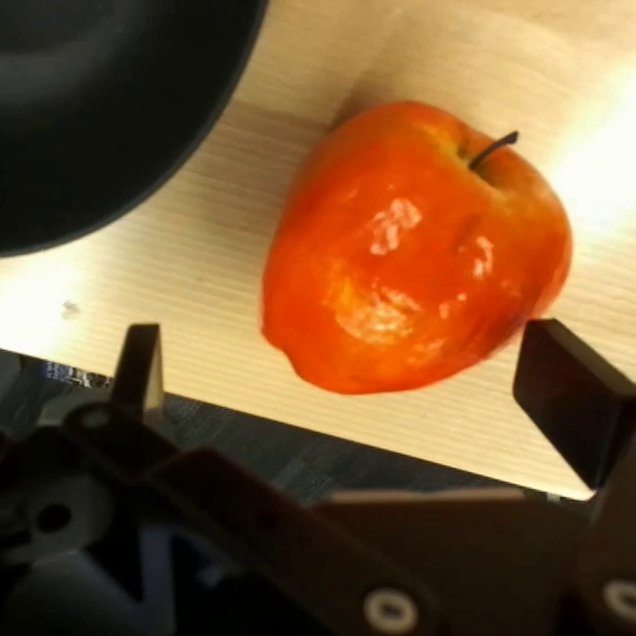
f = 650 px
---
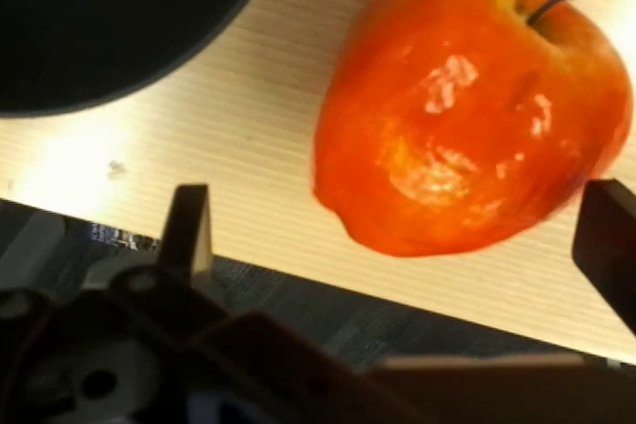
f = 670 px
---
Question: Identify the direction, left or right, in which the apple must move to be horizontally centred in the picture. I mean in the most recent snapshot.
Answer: Left.

